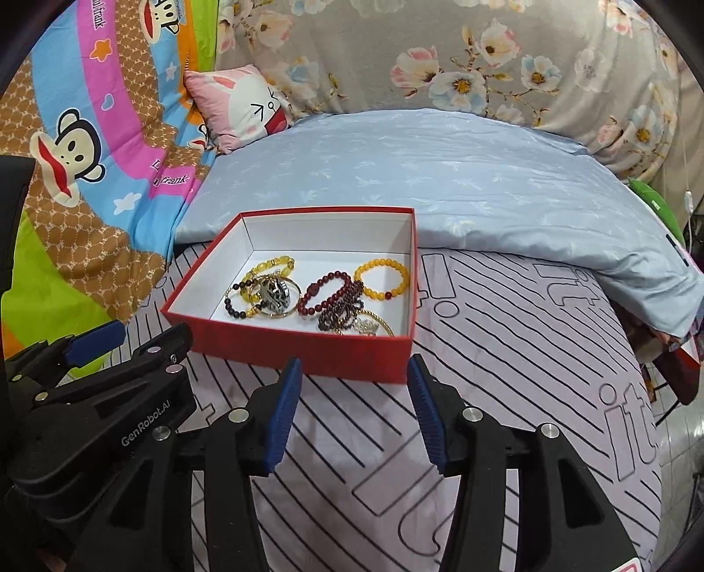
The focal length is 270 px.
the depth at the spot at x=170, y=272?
The camera is 37 cm from the spot at x=170, y=272.
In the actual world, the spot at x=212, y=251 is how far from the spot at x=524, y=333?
36 cm
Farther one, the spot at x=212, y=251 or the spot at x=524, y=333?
My answer is the spot at x=212, y=251.
